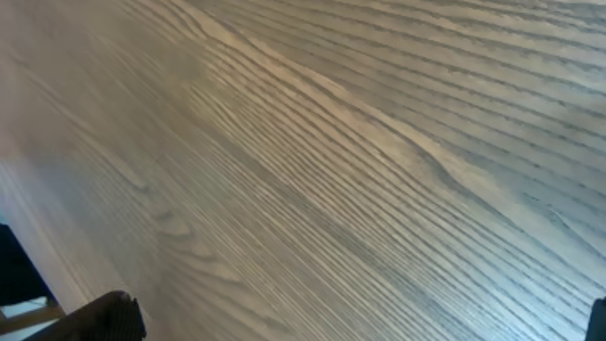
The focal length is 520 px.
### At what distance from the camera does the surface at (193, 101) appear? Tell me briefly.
37.2 centimetres.

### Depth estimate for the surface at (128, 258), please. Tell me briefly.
49.9 centimetres, roughly.

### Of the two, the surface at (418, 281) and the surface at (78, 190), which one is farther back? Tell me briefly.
the surface at (78, 190)

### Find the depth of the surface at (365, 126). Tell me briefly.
About 26.2 centimetres from the camera.

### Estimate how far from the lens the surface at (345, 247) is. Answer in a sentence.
I'd estimate 29.1 centimetres.

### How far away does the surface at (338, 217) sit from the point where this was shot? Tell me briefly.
Around 29.0 centimetres.

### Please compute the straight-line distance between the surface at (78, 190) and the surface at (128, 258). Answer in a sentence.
It comes to 10.7 centimetres.

